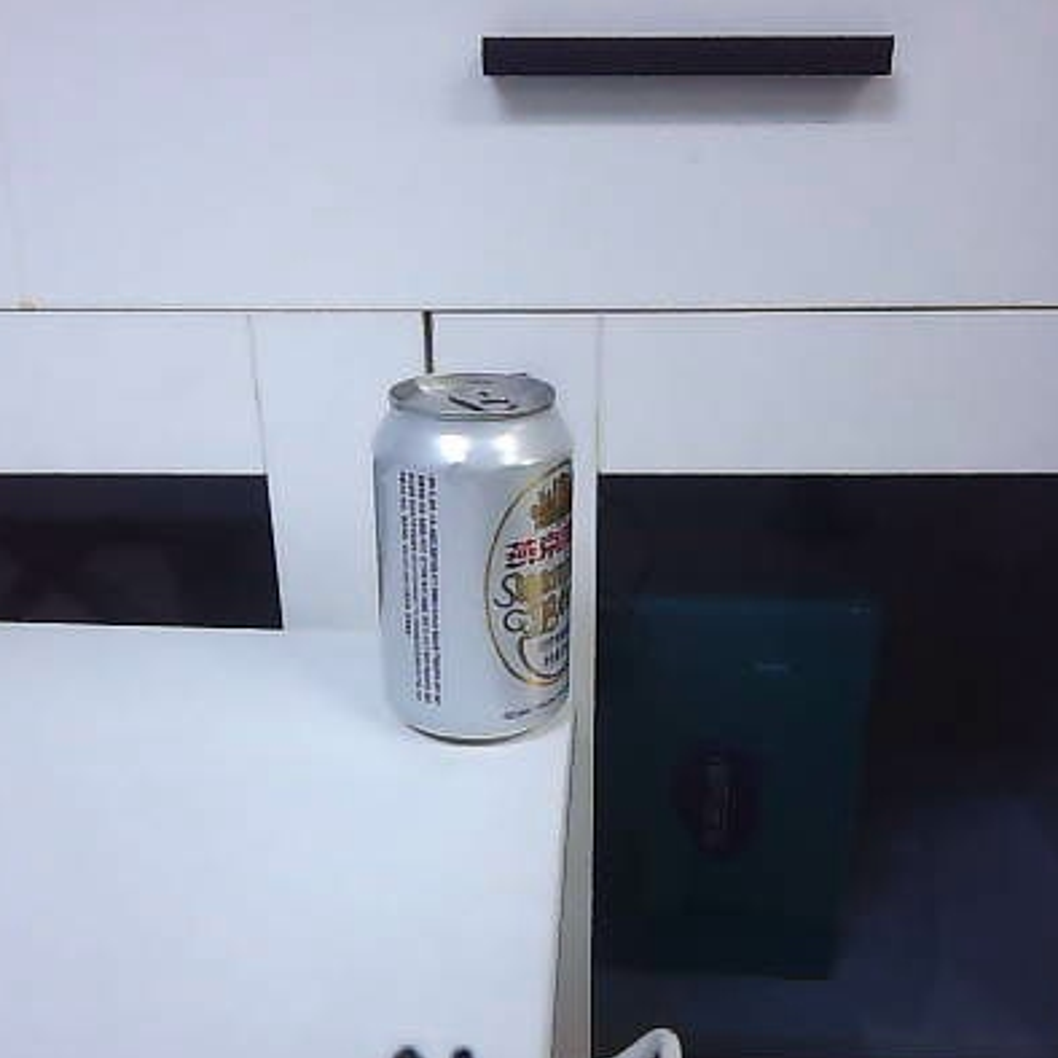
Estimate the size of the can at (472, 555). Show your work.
True size ≈ 12.0 cm
Endpoints: (472, 374), (472, 739)
Size in the image = 739 − 374 = 365 px
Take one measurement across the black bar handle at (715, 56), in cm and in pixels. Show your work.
True size ≈ 14.7 cm
Endpoints: (482, 56), (892, 56)
Size in the image = 892 − 482 = 410 px
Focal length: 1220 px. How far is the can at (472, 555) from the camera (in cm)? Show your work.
Depth = focal length × true size ÷ size in the image = 1220 × 12.0 ÷ 365 = 40.1 cm
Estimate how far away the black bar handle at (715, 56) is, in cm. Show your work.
Depth = focal length × true size ÷ size in the image = 1220 × 14.7 ÷ 410 = 43.7 cm
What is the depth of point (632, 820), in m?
0.626
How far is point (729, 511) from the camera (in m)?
0.534
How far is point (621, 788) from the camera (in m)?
0.616
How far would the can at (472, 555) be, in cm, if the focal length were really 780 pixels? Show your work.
Depth = focal length × true size ÷ size in the image = 780 × 12.0 ÷ 365 = 25.6 cm
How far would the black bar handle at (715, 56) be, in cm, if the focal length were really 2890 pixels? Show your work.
Depth = focal length × true size ÷ size in the image = 2890 × 14.7 ÷ 410 = 103.6 cm
